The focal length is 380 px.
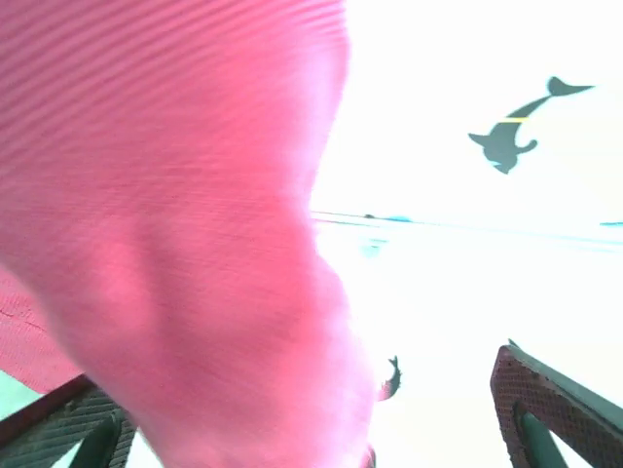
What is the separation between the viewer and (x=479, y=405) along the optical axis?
0.630 m

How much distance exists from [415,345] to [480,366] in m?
0.115

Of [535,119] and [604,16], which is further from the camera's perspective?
[535,119]

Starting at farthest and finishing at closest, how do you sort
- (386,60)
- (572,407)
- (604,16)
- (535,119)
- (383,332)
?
(383,332) > (535,119) > (386,60) > (604,16) > (572,407)

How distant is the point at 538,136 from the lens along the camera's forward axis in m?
0.318

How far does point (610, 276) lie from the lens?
0.666 m

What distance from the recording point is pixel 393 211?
23.67 inches

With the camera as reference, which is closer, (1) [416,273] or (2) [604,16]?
(2) [604,16]

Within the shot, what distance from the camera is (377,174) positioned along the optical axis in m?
0.449

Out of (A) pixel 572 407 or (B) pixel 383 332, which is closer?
(A) pixel 572 407

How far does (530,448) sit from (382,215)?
56.7cm

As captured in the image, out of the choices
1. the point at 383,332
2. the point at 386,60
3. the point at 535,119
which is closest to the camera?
the point at 386,60

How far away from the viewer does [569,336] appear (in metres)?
0.650

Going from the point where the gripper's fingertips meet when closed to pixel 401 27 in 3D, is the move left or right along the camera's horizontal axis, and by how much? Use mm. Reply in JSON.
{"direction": "right", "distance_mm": 50}

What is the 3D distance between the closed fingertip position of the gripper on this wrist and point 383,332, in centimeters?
58.3

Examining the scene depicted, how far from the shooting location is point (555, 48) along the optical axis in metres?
0.216

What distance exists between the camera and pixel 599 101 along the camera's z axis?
0.261m

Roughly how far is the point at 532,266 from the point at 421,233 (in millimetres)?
209

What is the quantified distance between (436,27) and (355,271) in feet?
1.610

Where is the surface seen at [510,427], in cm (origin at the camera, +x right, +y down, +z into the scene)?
(4.6, 4.3, 8.6)

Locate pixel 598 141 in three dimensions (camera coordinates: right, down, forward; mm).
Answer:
(241, -80, 315)

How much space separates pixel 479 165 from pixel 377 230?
280 mm

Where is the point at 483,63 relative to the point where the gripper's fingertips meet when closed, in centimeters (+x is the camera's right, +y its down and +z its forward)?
(10.6, -14.1, 14.0)

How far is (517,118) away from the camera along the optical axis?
294 mm

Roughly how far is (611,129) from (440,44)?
174 mm

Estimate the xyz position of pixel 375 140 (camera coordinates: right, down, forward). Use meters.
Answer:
(0.062, -0.092, 0.363)

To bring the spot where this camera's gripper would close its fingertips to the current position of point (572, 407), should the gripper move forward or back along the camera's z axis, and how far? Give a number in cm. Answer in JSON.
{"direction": "back", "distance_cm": 3.0}
